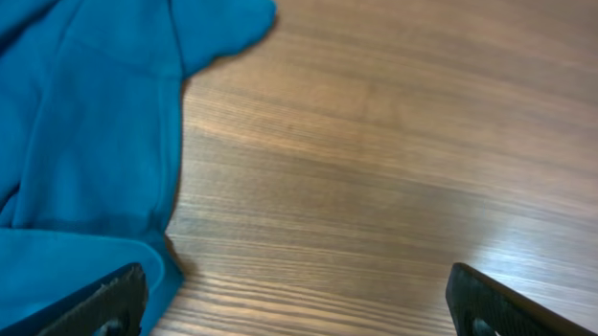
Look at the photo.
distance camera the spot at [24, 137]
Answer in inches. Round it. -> Relative to the camera, the spot at [24, 137] sits at a depth of 9 inches.
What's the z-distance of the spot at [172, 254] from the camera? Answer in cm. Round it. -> The z-distance from the camera to the spot at [172, 254] is 26 centimeters.
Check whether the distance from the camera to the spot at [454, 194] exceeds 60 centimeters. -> No.
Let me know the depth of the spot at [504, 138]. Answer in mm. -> The camera is separated from the spot at [504, 138] by 356 millimeters.
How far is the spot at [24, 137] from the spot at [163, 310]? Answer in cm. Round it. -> The distance separating the spot at [24, 137] and the spot at [163, 310] is roughly 17 centimeters.
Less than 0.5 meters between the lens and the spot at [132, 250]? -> Yes.
